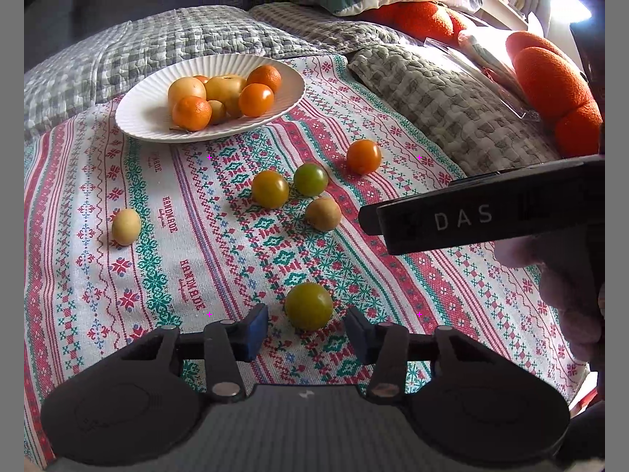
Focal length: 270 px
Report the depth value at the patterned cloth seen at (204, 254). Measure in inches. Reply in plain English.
Measured from the camera, the patterned cloth seen at (204, 254) is 7.2 inches away.
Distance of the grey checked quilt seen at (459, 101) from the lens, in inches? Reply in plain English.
From the viewpoint of this photo, the grey checked quilt seen at (459, 101) is 10.8 inches away.
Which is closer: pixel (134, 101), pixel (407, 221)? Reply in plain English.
Between pixel (134, 101) and pixel (407, 221), the one that comes first in depth is pixel (407, 221).
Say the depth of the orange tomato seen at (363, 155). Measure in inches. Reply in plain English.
The orange tomato seen at (363, 155) appears at a camera distance of 9.1 inches.
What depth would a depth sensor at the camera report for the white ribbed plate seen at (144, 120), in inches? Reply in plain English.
From the look of it, the white ribbed plate seen at (144, 120) is 8.8 inches from the camera.
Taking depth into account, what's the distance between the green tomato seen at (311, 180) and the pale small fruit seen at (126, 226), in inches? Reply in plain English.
Going straight from the green tomato seen at (311, 180) to the pale small fruit seen at (126, 226) covers 5.9 inches.
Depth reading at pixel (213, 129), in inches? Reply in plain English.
The camera is separated from pixel (213, 129) by 9.0 inches.
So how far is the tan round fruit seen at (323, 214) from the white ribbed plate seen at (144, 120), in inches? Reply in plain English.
Measured in 3D, the distance from the tan round fruit seen at (323, 214) to the white ribbed plate seen at (144, 120) is 8.4 inches.
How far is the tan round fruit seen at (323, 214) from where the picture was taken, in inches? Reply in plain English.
From the look of it, the tan round fruit seen at (323, 214) is 7.5 inches from the camera.
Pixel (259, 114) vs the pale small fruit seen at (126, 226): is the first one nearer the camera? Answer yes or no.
no
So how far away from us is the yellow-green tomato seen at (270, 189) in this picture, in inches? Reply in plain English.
The depth of the yellow-green tomato seen at (270, 189) is 7.9 inches.
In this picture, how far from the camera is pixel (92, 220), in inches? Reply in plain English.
From the look of it, pixel (92, 220) is 7.1 inches from the camera.
